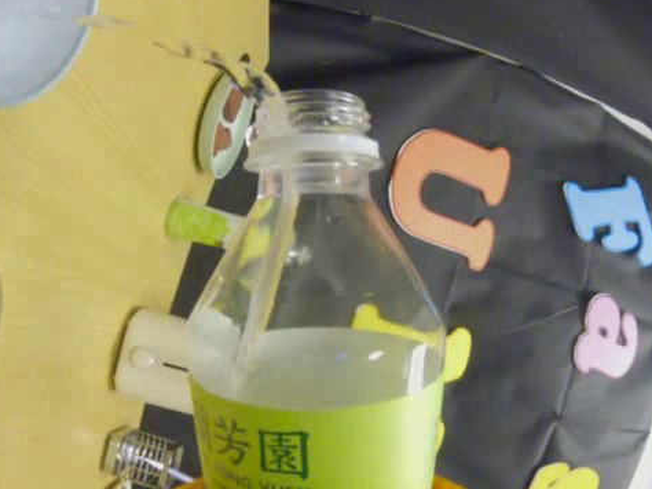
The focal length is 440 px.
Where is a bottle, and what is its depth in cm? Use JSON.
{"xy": [317, 389], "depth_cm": 8.4}
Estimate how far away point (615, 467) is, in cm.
101.0
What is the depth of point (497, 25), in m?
0.832
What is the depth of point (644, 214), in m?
1.069
